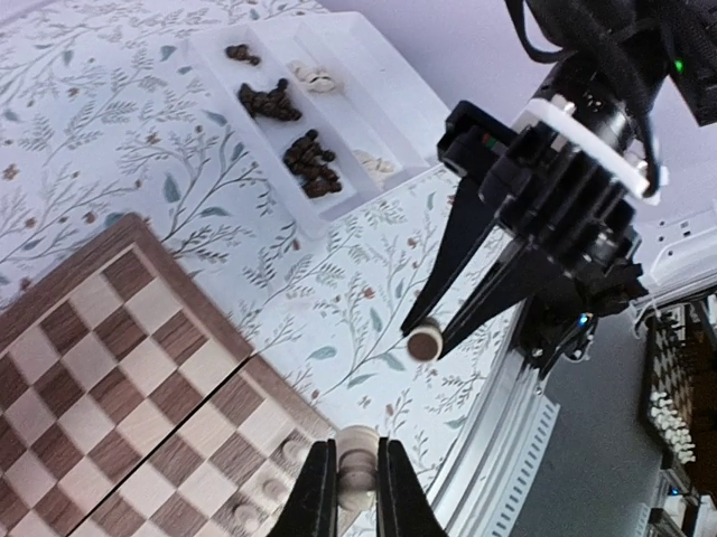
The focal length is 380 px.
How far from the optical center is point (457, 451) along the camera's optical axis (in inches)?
12.97

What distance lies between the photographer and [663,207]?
46.7 centimetres

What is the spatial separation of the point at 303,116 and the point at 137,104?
0.576 ft

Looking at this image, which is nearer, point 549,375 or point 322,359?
point 322,359

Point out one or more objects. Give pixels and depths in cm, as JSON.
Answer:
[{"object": "pale chessman", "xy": [359, 459], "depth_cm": 8.1}]

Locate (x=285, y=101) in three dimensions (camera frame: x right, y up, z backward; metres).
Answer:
(-0.074, 0.171, -0.374)

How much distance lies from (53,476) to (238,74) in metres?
0.413

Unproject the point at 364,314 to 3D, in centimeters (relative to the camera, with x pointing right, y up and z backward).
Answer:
(0.8, -4.7, -34.1)

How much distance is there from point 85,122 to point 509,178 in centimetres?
37.3

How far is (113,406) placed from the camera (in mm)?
204

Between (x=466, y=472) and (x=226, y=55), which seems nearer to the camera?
(x=466, y=472)

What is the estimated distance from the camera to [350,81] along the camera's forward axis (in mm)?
419

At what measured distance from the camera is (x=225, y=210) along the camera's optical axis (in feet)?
1.045

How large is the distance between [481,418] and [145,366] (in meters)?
0.313

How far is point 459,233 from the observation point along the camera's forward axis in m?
0.150

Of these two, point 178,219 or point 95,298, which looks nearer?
point 95,298

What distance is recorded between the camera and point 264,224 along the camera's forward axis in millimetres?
331

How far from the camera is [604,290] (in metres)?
0.353
